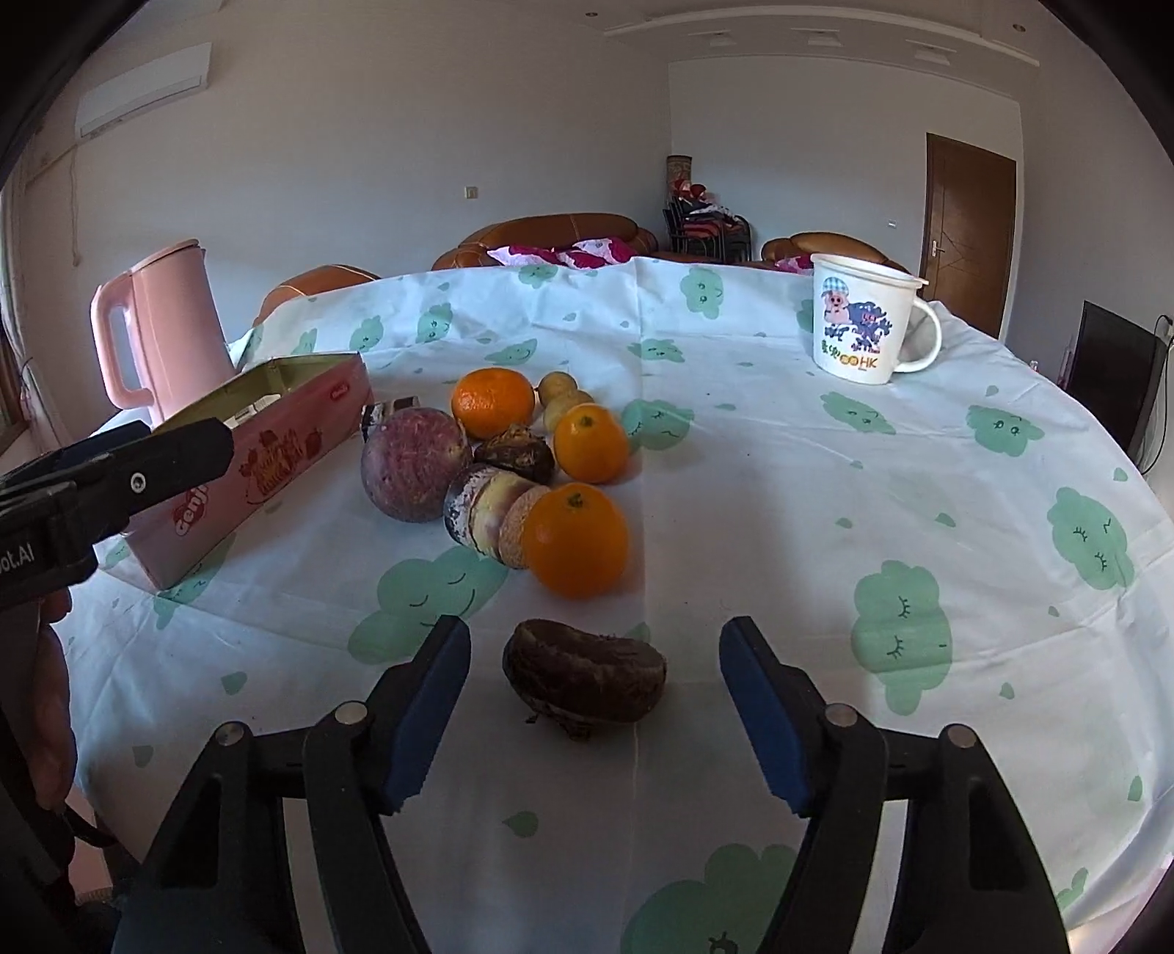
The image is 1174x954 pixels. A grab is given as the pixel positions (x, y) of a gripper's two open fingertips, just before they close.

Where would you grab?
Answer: [[560, 776], [604, 631]]

